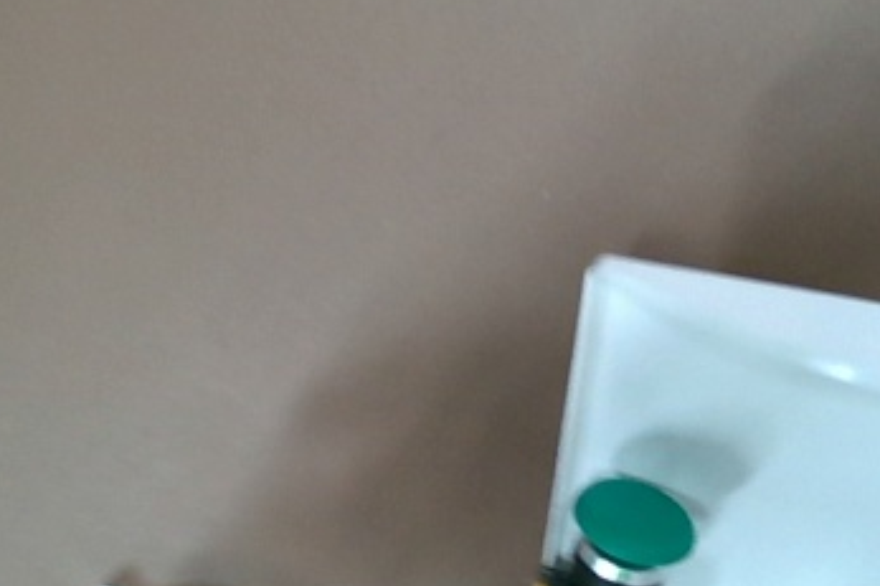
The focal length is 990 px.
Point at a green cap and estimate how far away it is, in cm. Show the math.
Pixel: (630, 518)
Edges: (593, 481), (674, 562)
Apparent size = sqrt((674 - 593)^2 + (562 - 481)^2) = 115 px
True size ≈ 3.4 cm
Distance from the camera = focal length * true size / apparent size = 990 * 3.4 / 115 = 29.3 cm
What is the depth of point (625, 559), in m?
0.292
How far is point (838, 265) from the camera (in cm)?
35.2
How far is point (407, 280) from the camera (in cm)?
40.3
